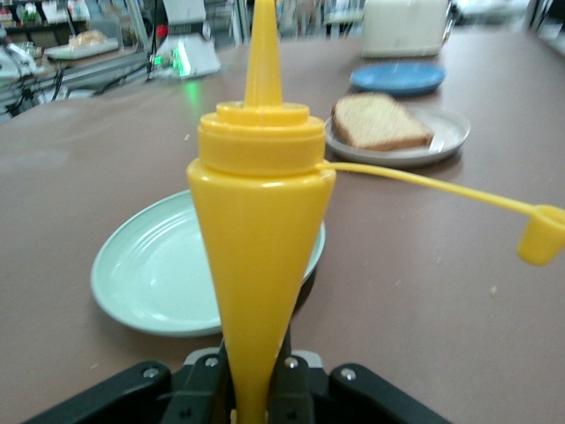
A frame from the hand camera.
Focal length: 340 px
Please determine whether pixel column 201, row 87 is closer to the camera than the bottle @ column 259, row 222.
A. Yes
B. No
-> B
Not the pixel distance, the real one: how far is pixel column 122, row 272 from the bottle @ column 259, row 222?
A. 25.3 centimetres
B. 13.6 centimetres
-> A
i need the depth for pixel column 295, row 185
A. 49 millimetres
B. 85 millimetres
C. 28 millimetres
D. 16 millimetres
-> B
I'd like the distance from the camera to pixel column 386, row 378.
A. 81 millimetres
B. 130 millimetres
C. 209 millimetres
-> C
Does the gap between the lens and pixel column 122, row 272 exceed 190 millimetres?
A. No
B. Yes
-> B
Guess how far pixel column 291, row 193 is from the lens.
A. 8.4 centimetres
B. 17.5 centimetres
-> A
